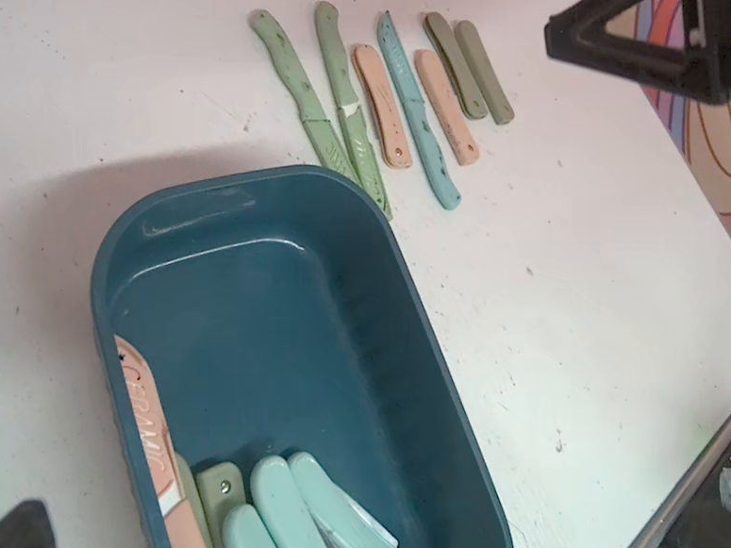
the surface at (447, 473) camera distance (m):
0.35
the surface at (151, 46)-the surface at (114, 241) closer to camera:
surface at (114, 241)
the surface at (473, 111) z distance from camera (m):
0.52
distance camera to the surface at (532, 177) (m):
0.54
the surface at (509, 68) depth (m):
0.57
the surface at (252, 175) depth from viewpoint (m):
0.31
the surface at (114, 241)–the surface at (151, 46) distance (m):
0.17
Euclidean distance the surface at (509, 68) to the surface at (532, 177) (m):
0.11
